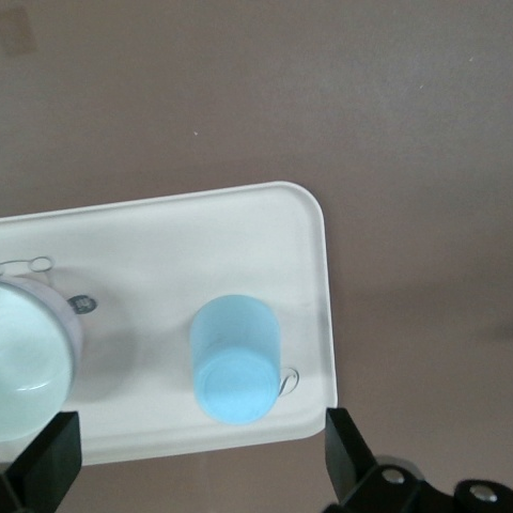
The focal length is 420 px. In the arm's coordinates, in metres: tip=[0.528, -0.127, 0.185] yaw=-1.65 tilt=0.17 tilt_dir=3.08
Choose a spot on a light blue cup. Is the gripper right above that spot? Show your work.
Light blue cup: at (235, 330)
Going straight down, the gripper lands at: (217, 282)
Error right in the image ≈ 0.013 m
Error up in the image ≈ -0.018 m
Image right, in the arm's axes = (cos(yaw), sin(yaw)) = (cos(-1.65), sin(-1.65)) = (-0.079, -0.997)
Image up, in the arm's axes = (-sin(yaw), cos(yaw)) = (0.997, -0.079)
Move = error right × image right + error up × image up = 0.013 × (-0.079, -0.997) + (-0.018) × (0.997, -0.079) = (-0.019, -0.012) m
Target = tip + move = (0.528, -0.127) + (-0.019, -0.012) = (0.509, -0.139) m
Length of the move = √((-0.019)² + (-0.012)²) = 0.022 m
Lined up (within 0.02 m)? 0.022 ≥ 0.02, so no
